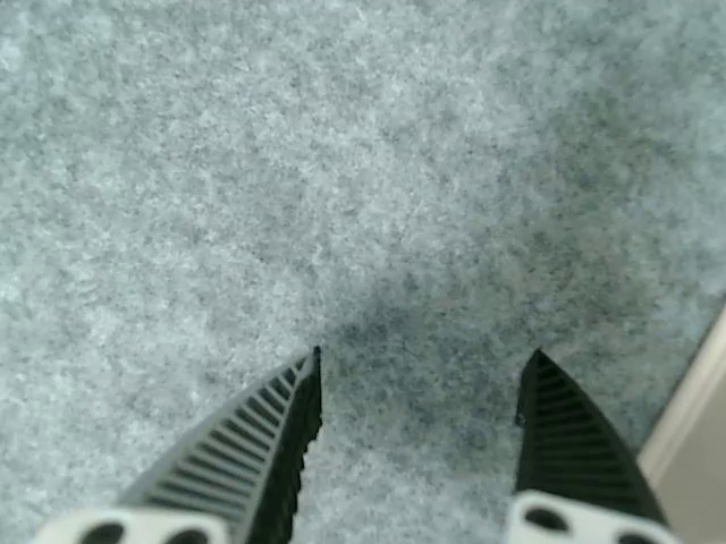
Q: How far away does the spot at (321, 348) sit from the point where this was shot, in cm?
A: 14.7 cm
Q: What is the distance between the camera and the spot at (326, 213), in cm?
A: 13.7 cm
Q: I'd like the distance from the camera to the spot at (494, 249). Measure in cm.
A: 13.8 cm
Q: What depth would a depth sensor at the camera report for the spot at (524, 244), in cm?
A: 13.8 cm
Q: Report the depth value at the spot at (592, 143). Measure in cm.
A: 13.0 cm
